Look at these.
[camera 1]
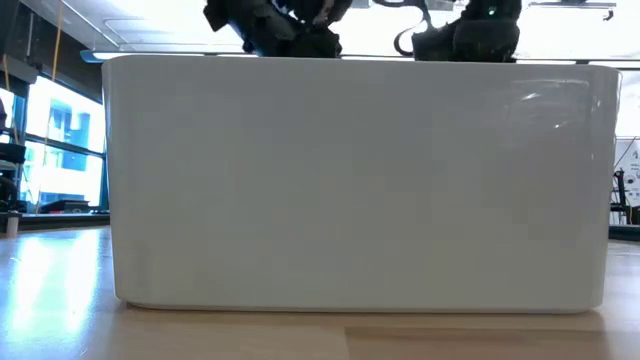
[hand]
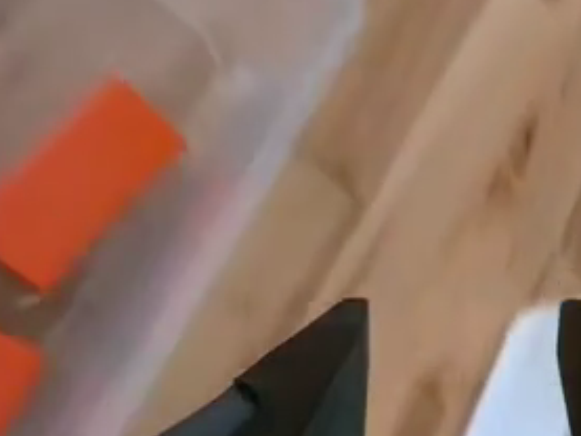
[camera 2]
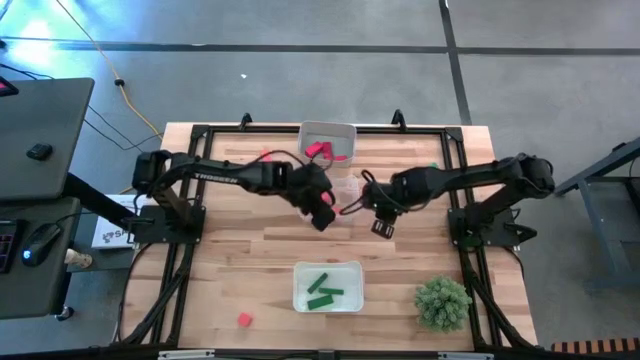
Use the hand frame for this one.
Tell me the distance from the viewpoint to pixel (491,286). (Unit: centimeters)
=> About 28.2 centimetres.
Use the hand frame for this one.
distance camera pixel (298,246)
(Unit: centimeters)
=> About 25.1 centimetres.
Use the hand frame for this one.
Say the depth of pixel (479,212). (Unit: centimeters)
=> About 28.3 centimetres.
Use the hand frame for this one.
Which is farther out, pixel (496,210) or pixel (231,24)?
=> Pixel (496,210).
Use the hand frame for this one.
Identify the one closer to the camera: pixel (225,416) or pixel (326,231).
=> Pixel (225,416).
